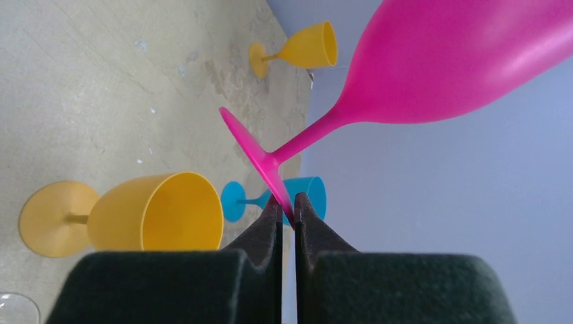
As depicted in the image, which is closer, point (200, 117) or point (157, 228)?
point (157, 228)

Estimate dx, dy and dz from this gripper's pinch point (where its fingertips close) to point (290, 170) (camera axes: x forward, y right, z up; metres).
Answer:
(0.613, -0.001, 0.006)

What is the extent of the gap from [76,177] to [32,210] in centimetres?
4.8

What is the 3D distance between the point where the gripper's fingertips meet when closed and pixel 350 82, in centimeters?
6.8

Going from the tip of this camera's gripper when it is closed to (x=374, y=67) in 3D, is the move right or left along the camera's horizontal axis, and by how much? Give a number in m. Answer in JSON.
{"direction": "right", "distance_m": 0.042}

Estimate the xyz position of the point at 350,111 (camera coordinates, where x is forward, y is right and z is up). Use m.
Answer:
(0.155, 0.031, 0.029)

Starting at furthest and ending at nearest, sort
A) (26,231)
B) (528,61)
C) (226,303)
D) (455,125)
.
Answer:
(455,125) → (26,231) → (528,61) → (226,303)

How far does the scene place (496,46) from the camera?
0.122m

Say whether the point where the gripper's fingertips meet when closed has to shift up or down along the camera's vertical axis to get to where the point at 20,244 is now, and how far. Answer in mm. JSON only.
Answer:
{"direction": "down", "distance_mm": 54}

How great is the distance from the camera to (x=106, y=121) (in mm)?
334

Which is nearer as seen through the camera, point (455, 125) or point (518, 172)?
point (518, 172)

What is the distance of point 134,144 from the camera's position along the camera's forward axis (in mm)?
364

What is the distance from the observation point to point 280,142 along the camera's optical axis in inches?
28.32

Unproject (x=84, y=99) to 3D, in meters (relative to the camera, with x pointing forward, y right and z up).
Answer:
(0.313, -0.224, 0.073)

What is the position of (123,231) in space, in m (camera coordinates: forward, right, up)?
(0.194, -0.112, -0.043)

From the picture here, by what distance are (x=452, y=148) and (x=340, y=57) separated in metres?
0.414

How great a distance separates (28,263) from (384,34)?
0.346 meters

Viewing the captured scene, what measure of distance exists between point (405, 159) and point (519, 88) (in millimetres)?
307

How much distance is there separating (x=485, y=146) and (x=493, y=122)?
0.210 feet

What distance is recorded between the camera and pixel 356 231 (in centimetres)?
72.0

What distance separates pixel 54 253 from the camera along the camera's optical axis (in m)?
0.281

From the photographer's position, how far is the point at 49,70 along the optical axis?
0.285 m

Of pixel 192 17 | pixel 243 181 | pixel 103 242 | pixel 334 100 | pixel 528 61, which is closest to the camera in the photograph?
pixel 528 61

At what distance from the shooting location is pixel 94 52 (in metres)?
0.324

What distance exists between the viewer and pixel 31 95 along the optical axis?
0.889ft

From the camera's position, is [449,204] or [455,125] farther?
[455,125]

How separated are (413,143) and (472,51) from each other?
661 millimetres
